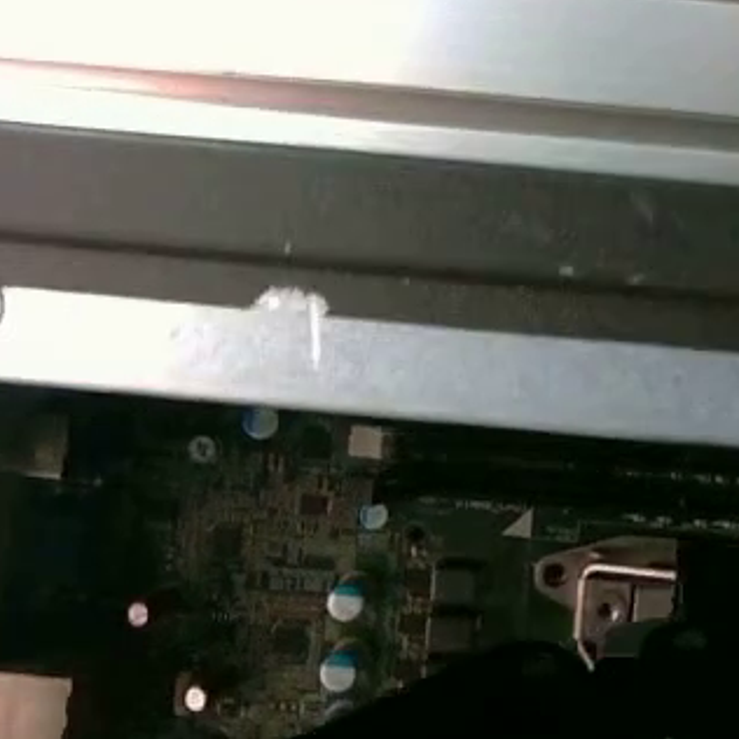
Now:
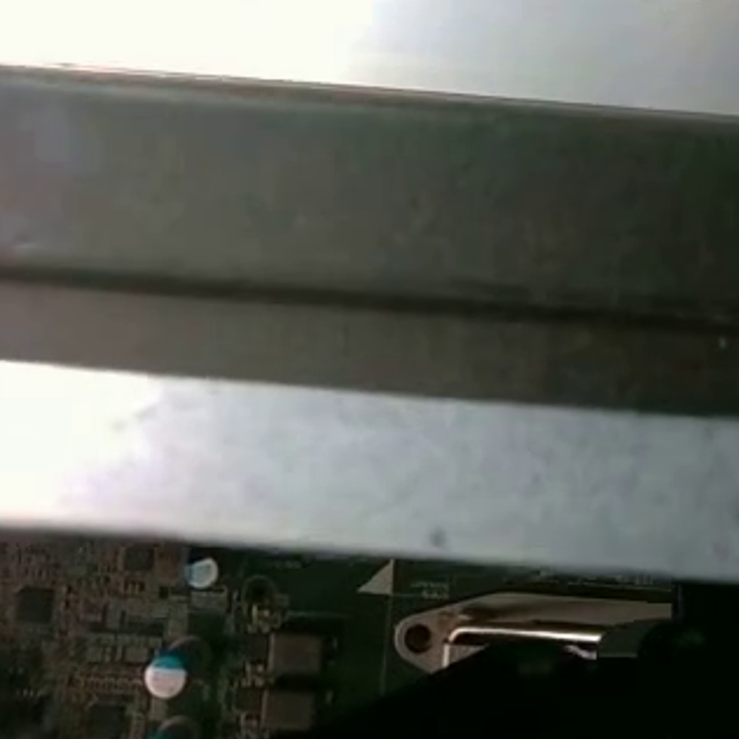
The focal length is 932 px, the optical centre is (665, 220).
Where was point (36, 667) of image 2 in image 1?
[228, 595]
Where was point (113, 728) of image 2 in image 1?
[296, 646]
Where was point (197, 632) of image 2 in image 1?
[364, 568]
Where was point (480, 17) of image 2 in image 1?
[593, 32]
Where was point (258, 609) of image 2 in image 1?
[416, 548]
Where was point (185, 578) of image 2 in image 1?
[359, 522]
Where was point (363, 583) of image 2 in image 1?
[506, 528]
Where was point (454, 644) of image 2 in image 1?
[587, 580]
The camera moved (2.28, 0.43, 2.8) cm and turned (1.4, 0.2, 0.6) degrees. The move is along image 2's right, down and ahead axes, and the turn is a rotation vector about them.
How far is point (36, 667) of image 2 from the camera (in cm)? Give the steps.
Same point in image 1: (228, 595)
Lens distortion: too large to triangulate
Depth ≈ 17.6 cm
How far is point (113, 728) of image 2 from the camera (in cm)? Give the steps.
Same point in image 1: (296, 646)
Lens distortion: too large to triangulate
Depth ≈ 17.5 cm
